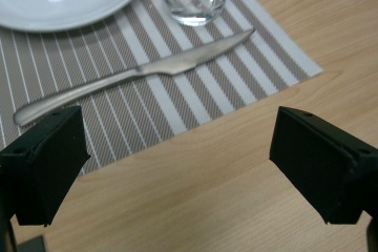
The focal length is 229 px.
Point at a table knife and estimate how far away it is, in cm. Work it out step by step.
Location: (152, 68)
Edges: (14, 117), (246, 40)
Size in the image = √((246 - 14)² + (117 - 40)²) = 244 px
Actual size ≈ 22.2 cm
Depth = focal length · actual size / size in the image = 229 · 22.2 / 244 = 20.8 cm
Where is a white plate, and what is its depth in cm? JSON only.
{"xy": [42, 11], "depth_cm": 23.6}
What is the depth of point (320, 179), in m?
0.07
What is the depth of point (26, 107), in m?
0.19
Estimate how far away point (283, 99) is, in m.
0.20
